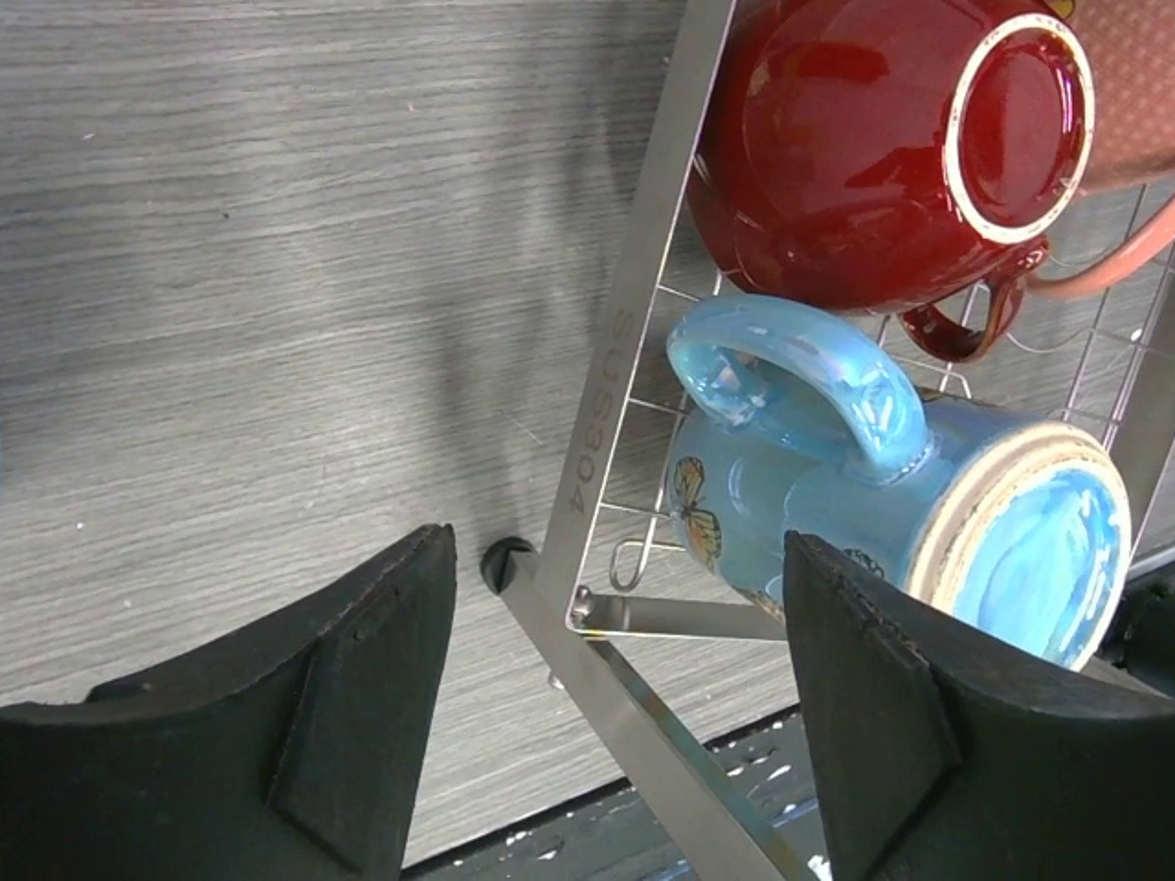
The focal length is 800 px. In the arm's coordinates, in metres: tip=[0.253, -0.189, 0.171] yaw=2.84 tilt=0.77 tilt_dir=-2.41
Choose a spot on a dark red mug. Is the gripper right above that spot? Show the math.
Dark red mug: at (891, 156)
Spot straight below the gripper: (429, 404)
Gap right in the image ≈ 0.093 m
Gap up in the image ≈ 0.077 m
Image right, in the arm's axes = (cos(yaw), sin(yaw)) = (cos(2.84), sin(2.84)) = (-0.955, 0.297)
Image up, in the arm's axes = (-sin(yaw), cos(yaw)) = (-0.297, -0.955)
Move = gap right × image right + gap up × image up = 0.093 × (-0.955, 0.297) + 0.077 × (-0.297, -0.955) = (-0.112, -0.046) m
Goal = tip + move = (0.253, -0.189) + (-0.112, -0.046) = (0.141, -0.235) m
Length of the move = √((-0.112)² + (-0.046)²) = 0.121 m
Lined up (within 0.02 m)? 0.121 ≥ 0.02, so no
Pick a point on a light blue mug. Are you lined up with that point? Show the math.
Light blue mug: at (962, 494)
Spot straight below the gripper: (429, 404)
Gap right in the image ≈ 0.086 m
Gap up in the image ≈ 0.000 m
Image right, in the arm's axes = (cos(yaw), sin(yaw)) = (cos(2.84), sin(2.84)) = (-0.955, 0.297)
Image up, in the arm's axes = (-sin(yaw), cos(yaw)) = (-0.297, -0.955)
Move = gap right × image right + gap up × image up = 0.086 × (-0.955, 0.297) + 0.000 × (-0.297, -0.955) = (-0.082, 0.026) m
Goal = tip + move = (0.253, -0.189) + (-0.082, 0.026) = (0.171, -0.163) m
Length of the move = √((-0.082)² + 0.026²) = 0.086 m
Lined up (within 0.02 m)? 0.086 ≥ 0.02, so no
